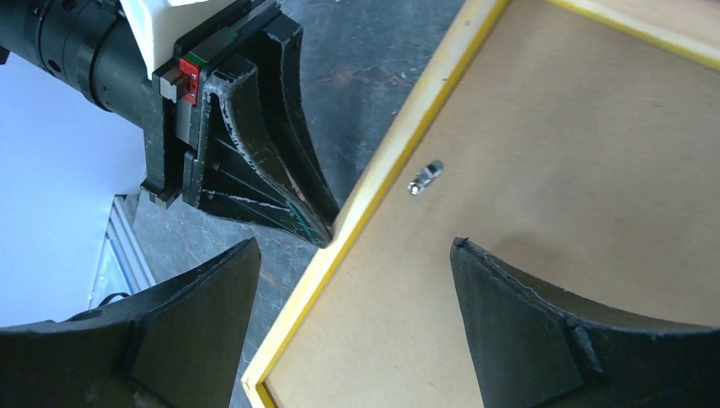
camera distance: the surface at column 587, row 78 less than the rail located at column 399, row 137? Yes.
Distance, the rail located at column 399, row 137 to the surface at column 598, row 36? Around 9.4 cm.
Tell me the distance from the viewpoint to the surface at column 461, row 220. Around 18.2 cm.
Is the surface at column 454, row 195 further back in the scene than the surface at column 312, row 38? No.
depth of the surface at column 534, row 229 Around 16.0 cm.
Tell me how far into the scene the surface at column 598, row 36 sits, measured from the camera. Around 14.4 cm.
